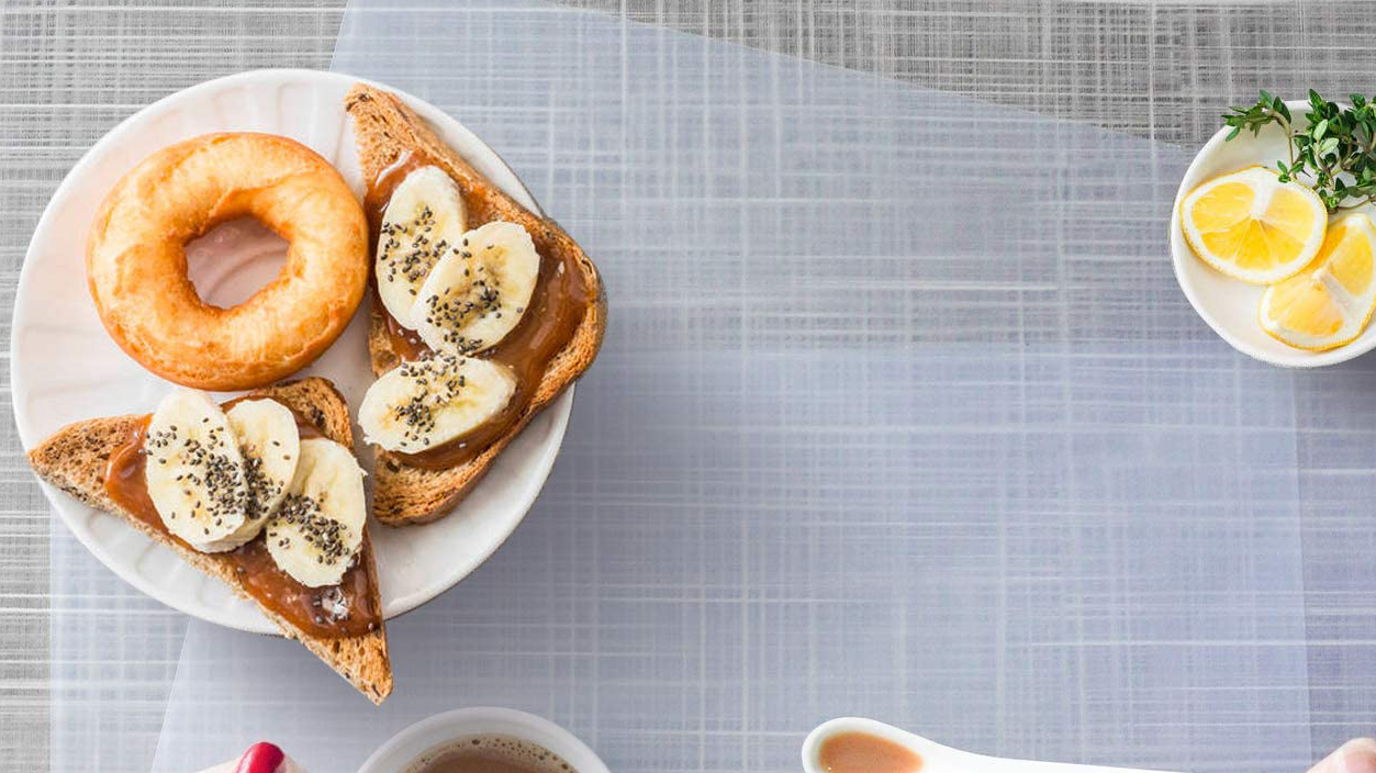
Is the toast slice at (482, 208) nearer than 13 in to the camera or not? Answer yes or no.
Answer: no
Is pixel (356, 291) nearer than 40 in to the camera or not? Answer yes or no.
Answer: yes
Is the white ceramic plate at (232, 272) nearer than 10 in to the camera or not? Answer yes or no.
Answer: no
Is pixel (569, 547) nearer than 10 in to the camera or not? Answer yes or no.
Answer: no
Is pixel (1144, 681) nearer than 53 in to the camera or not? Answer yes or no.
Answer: yes
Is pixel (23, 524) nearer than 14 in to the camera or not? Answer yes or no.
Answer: no
